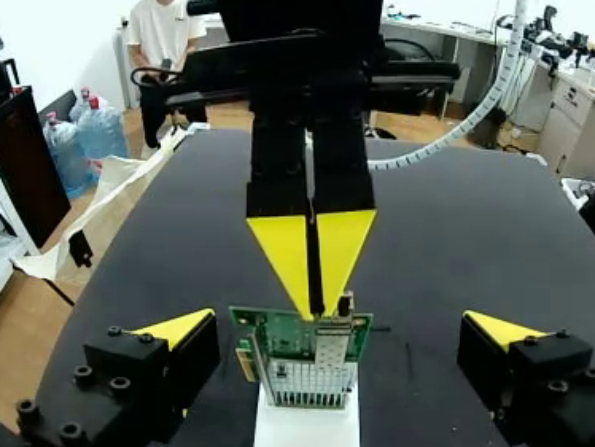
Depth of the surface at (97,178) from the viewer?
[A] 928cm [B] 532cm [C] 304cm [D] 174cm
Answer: D
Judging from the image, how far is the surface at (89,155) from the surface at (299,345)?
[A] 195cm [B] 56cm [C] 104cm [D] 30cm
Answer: A
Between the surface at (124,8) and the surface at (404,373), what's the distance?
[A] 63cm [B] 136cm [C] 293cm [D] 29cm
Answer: C
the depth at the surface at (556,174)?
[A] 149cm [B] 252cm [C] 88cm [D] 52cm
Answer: A
